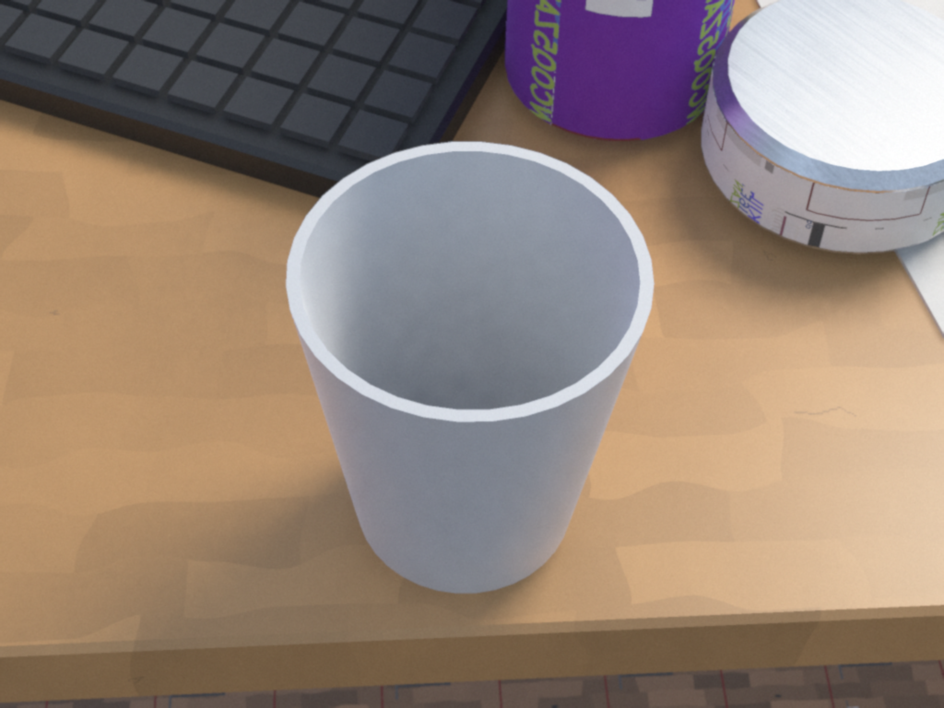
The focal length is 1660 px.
Can you tell how far pixel (x=718, y=585) is from the camera? 42.5 cm
Which one is farther, camera-wise: pixel (x=294, y=182) or the cup at (x=467, y=328)? pixel (x=294, y=182)
What's the 3D distance the cup at (x=467, y=328) to pixel (x=618, y=230)? 6.5 cm
Say whether pixel (x=618, y=230) sits closer to the lens than pixel (x=282, y=325) does. Reply YES or NO. YES
What's the distance from my viewpoint to pixel (x=937, y=408)? 46.1 cm
If I'm looking through this camera, how far away is pixel (x=802, y=34)? 50.1 cm
How far back from the lens is pixel (x=293, y=135)? 50.0 cm
